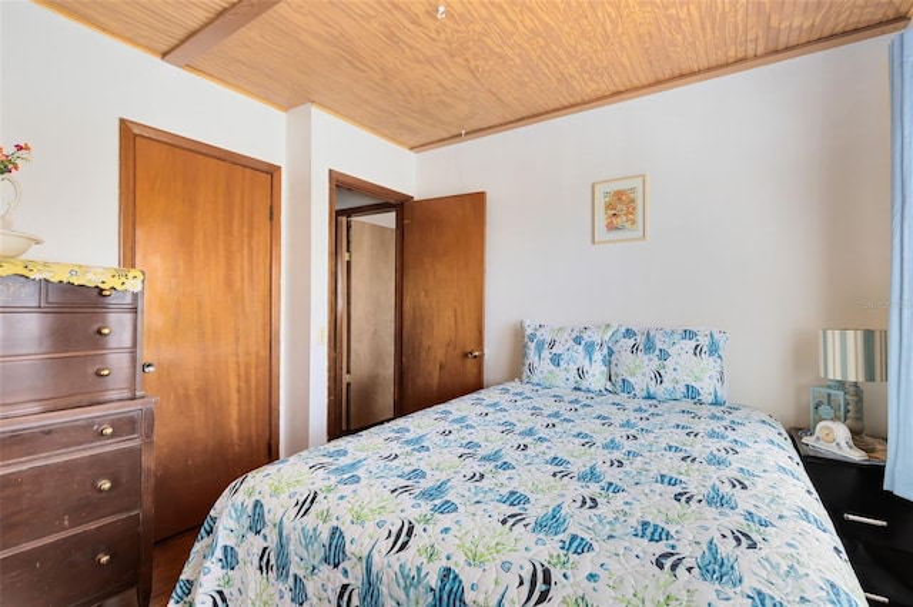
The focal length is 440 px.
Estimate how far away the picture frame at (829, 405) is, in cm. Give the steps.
Edge pixels: (811, 386), (811, 429)
Real size ≈ 20.0 cm
Apparent size = 429 - 386 = 43 px
Distance = focal length × real size / apparent size = 440 × 20.0 / 43 = 204.7 cm
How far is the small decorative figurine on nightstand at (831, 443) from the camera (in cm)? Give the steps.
Edge pixels: (802, 437), (868, 459)
Real size ≈ 29.4 cm
Apparent size = √((868 - 802)² + (459 - 437)²) = 70 px
Distance = focal length × real size / apparent size = 440 × 29.4 / 70 = 184.8 cm
